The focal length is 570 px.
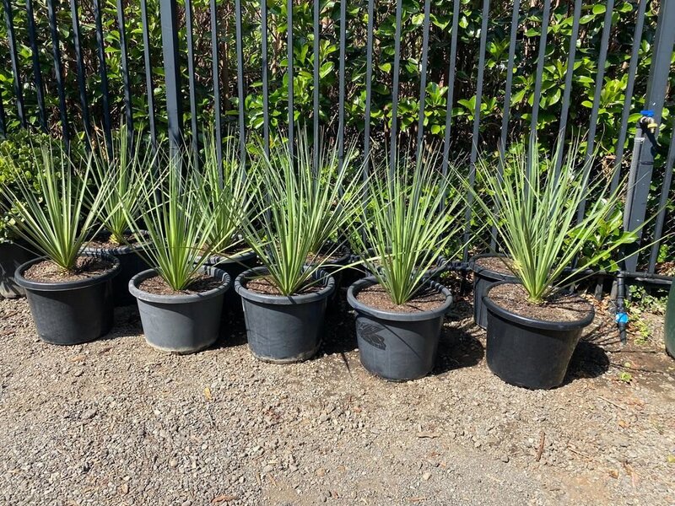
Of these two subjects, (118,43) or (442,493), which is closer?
(442,493)

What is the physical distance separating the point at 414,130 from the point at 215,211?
189cm

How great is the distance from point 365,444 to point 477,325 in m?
1.31

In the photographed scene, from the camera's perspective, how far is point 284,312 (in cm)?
288

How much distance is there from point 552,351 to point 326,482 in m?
1.25

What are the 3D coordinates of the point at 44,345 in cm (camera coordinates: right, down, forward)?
(-162, 51, 316)

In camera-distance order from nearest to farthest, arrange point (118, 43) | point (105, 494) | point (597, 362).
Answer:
point (105, 494) < point (597, 362) < point (118, 43)

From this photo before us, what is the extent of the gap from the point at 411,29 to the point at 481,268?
1.59 m

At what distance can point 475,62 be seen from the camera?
4.04 meters

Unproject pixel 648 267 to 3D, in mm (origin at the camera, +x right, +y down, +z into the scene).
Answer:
(1958, 93, 3596)

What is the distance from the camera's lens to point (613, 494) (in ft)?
7.06

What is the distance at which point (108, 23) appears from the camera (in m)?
4.05

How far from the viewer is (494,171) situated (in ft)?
12.2

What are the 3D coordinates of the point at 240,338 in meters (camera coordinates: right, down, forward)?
(-0.55, 0.49, 3.27)

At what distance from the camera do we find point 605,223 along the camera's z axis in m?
3.51

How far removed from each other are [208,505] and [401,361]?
1148 mm

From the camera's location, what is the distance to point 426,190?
343 centimetres

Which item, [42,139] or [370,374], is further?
[42,139]

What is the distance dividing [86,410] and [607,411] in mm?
2388

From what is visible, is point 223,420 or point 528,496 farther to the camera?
point 223,420

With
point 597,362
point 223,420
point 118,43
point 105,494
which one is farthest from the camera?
point 118,43

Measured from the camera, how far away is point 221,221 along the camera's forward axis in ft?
10.7

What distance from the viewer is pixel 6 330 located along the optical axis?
334cm
